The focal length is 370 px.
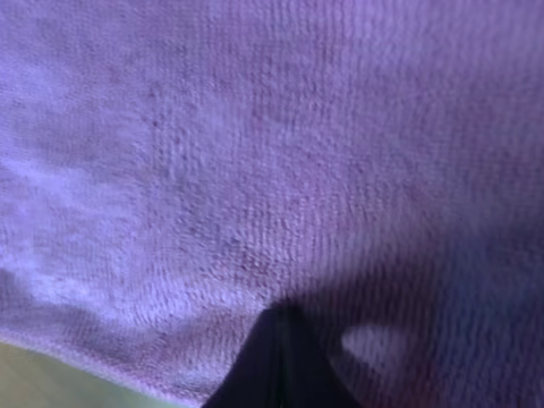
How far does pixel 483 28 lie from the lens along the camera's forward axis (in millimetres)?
65

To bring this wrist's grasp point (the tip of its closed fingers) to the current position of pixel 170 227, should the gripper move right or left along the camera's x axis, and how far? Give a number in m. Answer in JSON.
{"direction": "left", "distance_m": 0.028}

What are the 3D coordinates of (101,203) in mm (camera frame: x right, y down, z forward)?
(-49, 0, 106)

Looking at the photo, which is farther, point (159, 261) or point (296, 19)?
point (159, 261)

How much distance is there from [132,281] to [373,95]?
0.083 m

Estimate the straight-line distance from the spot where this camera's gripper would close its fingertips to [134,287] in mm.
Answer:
45

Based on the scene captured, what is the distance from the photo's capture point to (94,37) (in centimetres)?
9.5

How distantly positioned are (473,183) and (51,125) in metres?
0.111

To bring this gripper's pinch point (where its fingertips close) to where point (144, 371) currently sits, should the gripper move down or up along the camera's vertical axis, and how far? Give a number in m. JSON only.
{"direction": "down", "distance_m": 0.018}

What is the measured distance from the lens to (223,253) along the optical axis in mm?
93

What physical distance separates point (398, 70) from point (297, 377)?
6.0 cm

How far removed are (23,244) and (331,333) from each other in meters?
0.104

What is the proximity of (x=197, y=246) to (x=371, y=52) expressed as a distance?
0.061 m

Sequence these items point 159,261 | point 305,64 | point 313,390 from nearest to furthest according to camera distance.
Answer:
point 313,390, point 305,64, point 159,261

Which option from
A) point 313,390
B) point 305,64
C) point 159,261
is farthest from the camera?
point 159,261

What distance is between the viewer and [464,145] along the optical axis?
0.232ft

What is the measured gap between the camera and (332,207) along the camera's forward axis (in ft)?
0.272

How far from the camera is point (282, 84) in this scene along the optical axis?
0.264ft

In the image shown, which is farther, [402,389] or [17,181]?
[17,181]

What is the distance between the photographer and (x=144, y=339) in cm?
11.2

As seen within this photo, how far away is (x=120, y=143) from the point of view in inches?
3.90

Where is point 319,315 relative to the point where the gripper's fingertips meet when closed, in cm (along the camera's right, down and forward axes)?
(1.0, -0.7, -0.5)

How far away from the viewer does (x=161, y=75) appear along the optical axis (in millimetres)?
90

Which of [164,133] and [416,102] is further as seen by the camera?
[164,133]

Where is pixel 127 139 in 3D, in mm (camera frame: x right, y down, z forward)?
(-38, -17, 98)

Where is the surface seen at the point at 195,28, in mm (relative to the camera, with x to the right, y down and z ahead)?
(-18, -40, 84)
